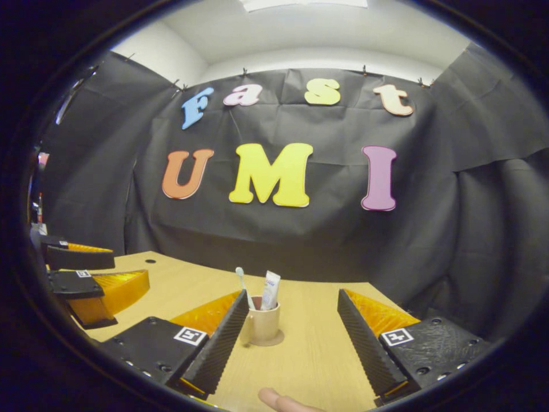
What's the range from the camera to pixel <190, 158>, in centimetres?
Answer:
Close to 93.8 centimetres.
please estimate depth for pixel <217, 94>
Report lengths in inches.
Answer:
That's 39.0 inches.
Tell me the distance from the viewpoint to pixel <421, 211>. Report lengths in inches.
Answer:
Estimated at 23.4 inches.
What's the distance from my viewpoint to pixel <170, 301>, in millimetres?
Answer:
The camera is 410 millimetres from pixel <170, 301>.
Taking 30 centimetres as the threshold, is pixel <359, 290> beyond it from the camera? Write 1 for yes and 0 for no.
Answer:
1
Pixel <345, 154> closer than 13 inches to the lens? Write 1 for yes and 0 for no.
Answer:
0
